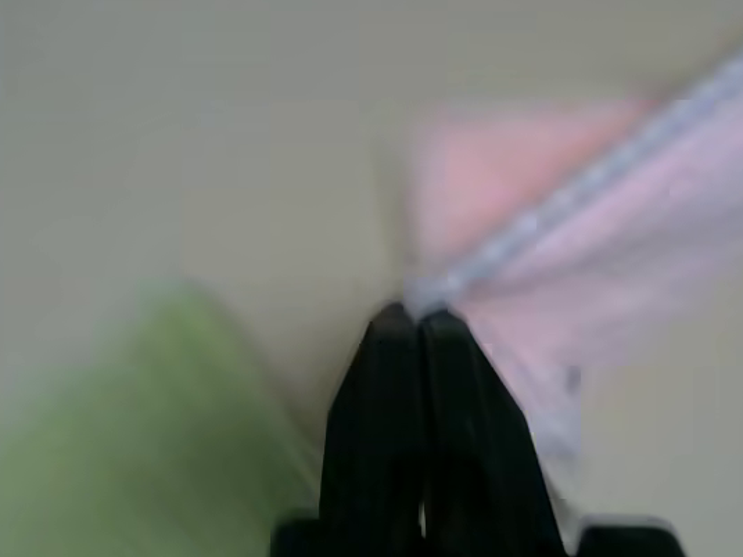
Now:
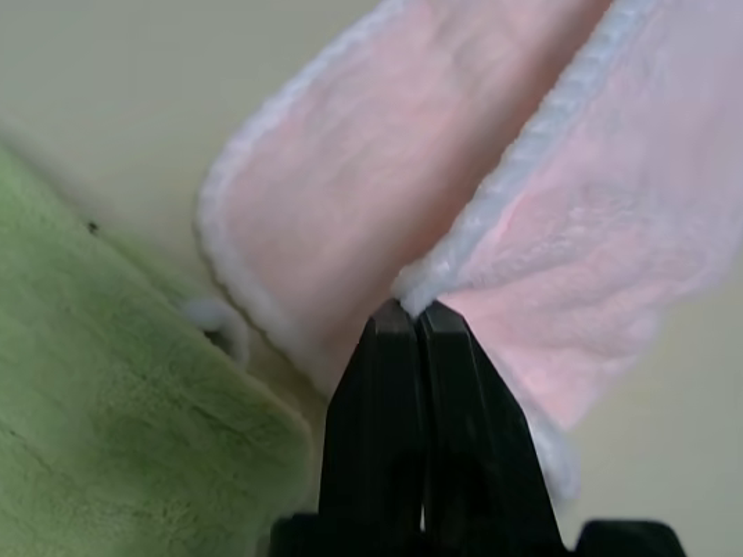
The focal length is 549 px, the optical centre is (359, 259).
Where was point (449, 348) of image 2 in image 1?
on the gripper
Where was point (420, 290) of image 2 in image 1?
moved
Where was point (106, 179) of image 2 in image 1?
[282, 348]
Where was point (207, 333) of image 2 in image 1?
hidden
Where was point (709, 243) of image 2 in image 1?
out of view
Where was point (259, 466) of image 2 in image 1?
out of view
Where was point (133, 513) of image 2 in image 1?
out of view
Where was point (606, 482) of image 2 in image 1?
out of view
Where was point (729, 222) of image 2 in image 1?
out of view
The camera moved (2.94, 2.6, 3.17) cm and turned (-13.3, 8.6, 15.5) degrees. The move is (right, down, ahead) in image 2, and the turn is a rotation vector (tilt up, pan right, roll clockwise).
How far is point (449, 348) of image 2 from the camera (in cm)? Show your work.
In image 1: it moves with the camera, so can't triangulate
Depth ~ 9.1 cm
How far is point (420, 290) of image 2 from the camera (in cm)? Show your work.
In image 1: it moved, so can't triangulate
Depth ~ 11.1 cm
